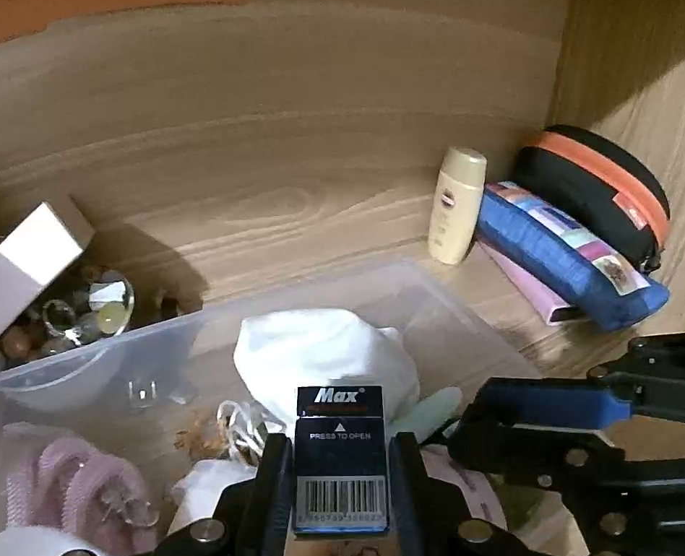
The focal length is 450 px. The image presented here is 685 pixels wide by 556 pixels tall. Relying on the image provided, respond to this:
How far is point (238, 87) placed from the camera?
0.263m

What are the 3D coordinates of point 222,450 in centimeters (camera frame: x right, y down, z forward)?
(-5.8, 8.2, 19.5)

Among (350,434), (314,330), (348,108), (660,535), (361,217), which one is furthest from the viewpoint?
(361,217)

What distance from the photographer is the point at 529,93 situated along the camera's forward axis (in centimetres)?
38.4

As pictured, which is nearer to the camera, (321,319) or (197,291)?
(321,319)

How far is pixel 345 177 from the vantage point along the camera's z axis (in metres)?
0.343

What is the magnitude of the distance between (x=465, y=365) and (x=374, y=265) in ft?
0.234

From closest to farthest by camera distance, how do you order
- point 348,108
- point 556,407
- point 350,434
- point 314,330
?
1. point 350,434
2. point 556,407
3. point 314,330
4. point 348,108

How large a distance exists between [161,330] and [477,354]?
0.150 meters

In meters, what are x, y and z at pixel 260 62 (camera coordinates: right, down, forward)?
(-0.052, -0.141, 0.261)

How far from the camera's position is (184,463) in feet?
0.676

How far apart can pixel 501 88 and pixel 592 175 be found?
118 mm

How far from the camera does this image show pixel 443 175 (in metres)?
0.357

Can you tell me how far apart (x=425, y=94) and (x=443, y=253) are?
0.137 meters

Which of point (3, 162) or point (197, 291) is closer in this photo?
point (3, 162)

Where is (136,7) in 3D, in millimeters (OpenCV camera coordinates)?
(-117, -161, 202)

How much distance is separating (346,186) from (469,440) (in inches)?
9.78

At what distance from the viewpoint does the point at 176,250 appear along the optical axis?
0.980 ft

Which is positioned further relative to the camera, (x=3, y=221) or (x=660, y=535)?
(x=3, y=221)

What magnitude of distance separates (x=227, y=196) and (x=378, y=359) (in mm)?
169

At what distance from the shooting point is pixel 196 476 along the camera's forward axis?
0.136m

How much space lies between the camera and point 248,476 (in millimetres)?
132

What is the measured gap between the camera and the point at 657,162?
31.4 centimetres
